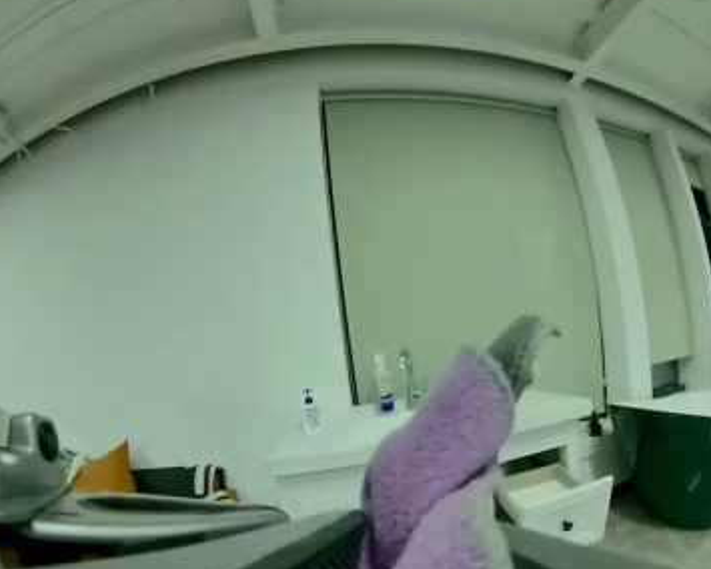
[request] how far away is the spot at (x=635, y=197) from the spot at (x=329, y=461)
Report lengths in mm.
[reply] 2599 mm
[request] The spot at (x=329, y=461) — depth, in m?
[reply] 0.688 m
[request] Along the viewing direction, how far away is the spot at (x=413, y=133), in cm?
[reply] 170.2 cm
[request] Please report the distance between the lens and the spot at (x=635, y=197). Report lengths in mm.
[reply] 1700 mm
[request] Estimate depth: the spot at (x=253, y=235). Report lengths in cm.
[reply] 137.0 cm
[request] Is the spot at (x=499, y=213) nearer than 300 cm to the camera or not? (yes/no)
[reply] Yes
